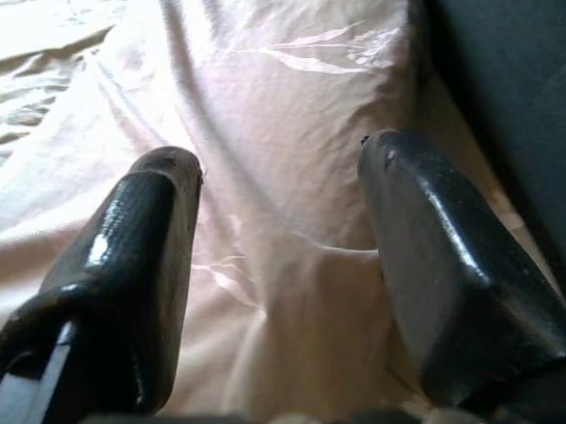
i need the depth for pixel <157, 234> 6.2 centimeters.
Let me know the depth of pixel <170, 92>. 36.7 centimeters.
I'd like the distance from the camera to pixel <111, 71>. 41.1 centimeters.
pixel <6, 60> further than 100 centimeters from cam Nope.
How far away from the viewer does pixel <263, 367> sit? 19.4 centimeters.
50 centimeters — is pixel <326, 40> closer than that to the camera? Yep.
